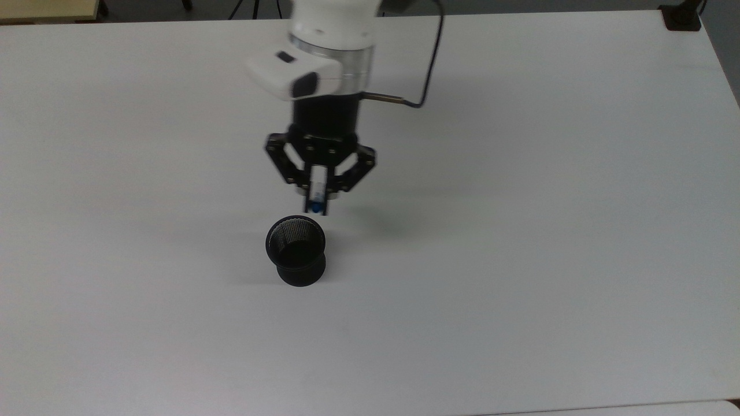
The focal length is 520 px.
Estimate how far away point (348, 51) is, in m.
0.495
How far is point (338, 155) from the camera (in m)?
0.598
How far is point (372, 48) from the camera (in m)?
0.515
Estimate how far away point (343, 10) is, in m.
0.473
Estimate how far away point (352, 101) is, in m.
0.544
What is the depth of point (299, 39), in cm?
49.9
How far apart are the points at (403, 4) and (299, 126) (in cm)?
18.5
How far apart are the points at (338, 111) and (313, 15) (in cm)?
10.0
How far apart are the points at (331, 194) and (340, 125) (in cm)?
11.3
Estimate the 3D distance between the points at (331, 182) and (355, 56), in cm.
17.0
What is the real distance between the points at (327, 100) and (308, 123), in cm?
3.6
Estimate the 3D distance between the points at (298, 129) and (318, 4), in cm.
15.0
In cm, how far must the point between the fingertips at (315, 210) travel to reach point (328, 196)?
3.4
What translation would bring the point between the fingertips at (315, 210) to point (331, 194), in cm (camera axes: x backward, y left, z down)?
2.4, -2.3, -1.9
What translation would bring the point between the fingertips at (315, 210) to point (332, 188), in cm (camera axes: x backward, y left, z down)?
3.6, -2.5, -2.7
